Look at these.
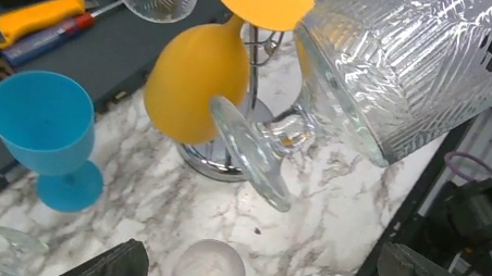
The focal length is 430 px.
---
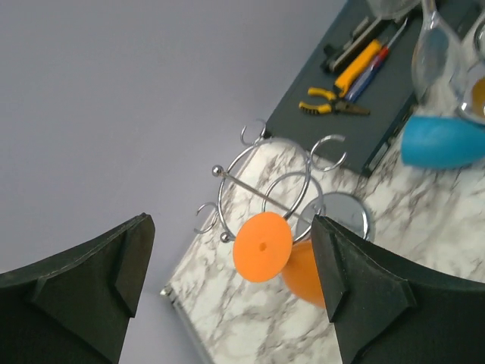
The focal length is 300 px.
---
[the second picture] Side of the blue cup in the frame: right.
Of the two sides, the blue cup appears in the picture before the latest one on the left.
